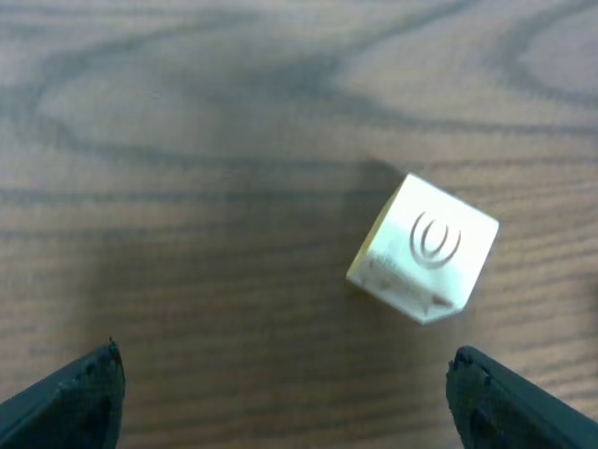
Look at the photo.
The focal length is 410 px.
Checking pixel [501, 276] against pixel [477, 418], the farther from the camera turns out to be pixel [501, 276].
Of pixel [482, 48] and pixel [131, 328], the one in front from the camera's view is pixel [131, 328].
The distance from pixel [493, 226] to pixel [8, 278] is 6.1 inches.
